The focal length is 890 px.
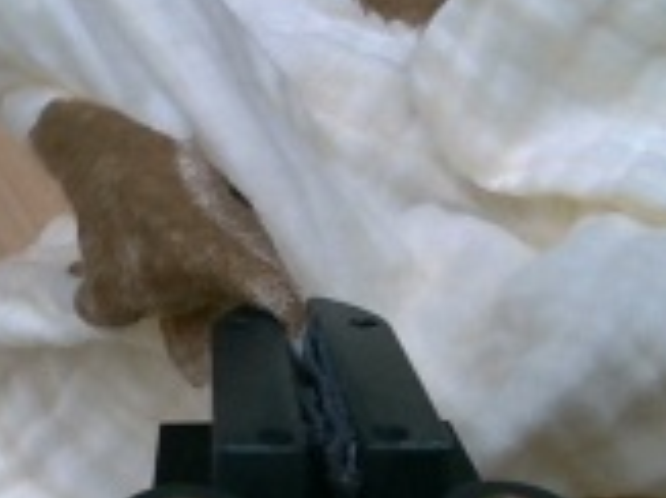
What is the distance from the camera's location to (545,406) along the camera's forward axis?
102 mm

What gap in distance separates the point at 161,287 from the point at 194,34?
0.136 ft

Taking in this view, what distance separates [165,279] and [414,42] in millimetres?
105

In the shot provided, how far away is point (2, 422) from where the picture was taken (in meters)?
0.14

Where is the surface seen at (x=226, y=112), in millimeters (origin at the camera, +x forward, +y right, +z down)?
(119, -15, -18)

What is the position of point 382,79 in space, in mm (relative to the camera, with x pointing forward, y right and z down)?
(179, 9, -33)

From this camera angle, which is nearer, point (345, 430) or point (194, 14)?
point (345, 430)

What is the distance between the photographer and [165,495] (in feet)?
0.23

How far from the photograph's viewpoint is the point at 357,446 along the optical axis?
7.5cm

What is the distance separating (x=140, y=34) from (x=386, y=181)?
0.06 metres

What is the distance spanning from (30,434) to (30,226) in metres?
0.05

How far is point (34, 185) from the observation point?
0.17m

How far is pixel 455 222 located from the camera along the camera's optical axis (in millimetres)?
147

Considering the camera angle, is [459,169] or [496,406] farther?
[459,169]

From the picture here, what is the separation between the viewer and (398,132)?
6.73 inches

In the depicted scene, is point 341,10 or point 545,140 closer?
point 545,140

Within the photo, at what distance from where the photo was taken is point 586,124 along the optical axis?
134 mm
